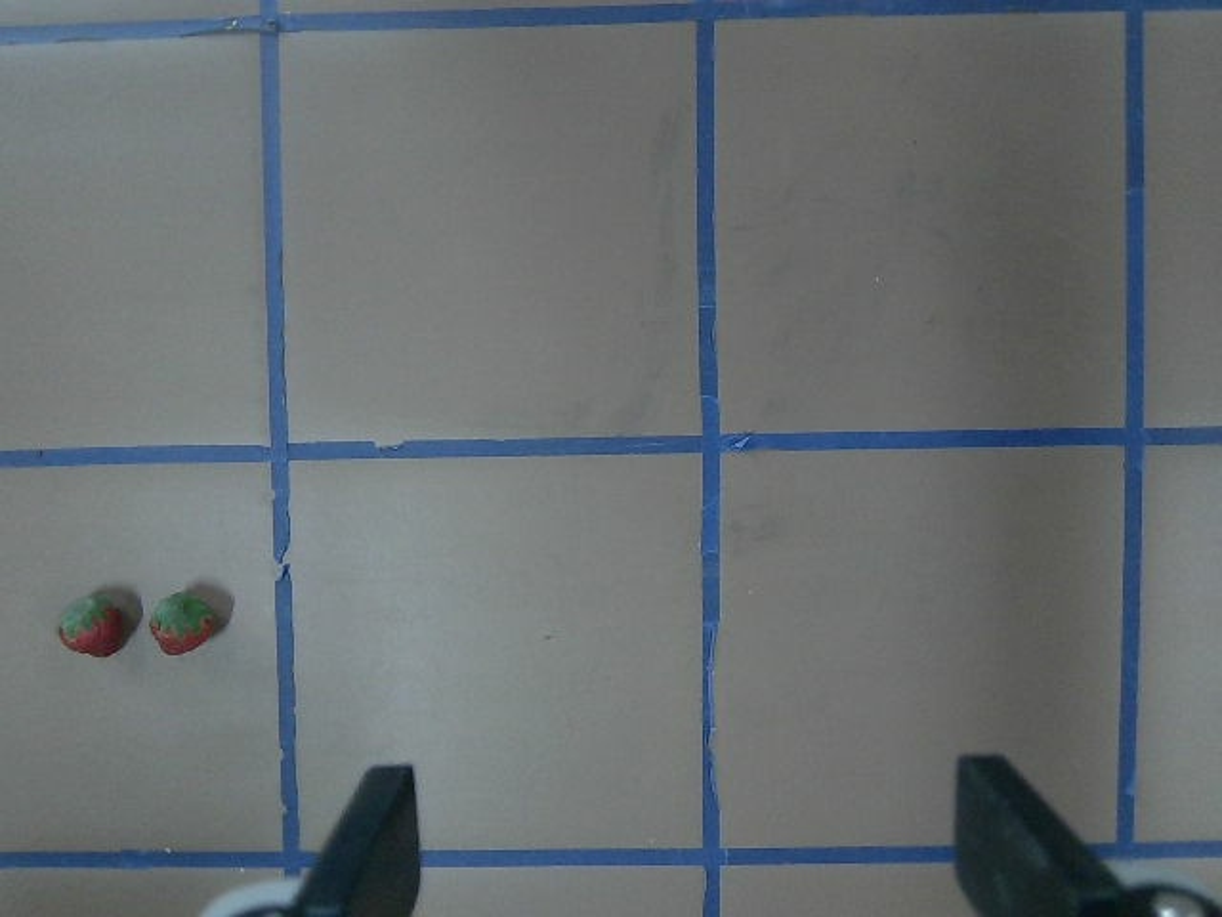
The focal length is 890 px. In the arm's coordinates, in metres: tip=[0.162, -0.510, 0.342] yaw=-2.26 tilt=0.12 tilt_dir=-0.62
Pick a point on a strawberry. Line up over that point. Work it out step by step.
Strawberry: at (90, 629)
Spot straight below the gripper: (648, 571)
Offset right in the picture ~ -0.305 m
Offset up in the picture ~ -0.023 m
Picture right, in the arm's axes = (cos(yaw), sin(yaw)) = (cos(-2.26), sin(-2.26)) = (-0.636, -0.772)
Picture up, in the arm's axes = (-sin(yaw), cos(yaw)) = (0.772, -0.636)
Move = offset right * picture right + offset up * picture up = -0.305 * (-0.636, -0.772) + (-0.023) * (0.772, -0.636) = (0.176, 0.250) m
Target = tip + move = (0.162, -0.510) + (0.176, 0.250) = (0.338, -0.260) m
Length of the move = sqrt(0.176**2 + 0.250**2) = 0.306 m
Lined up before moving (within 0.02 m)? 0.306 >= 0.02, so no
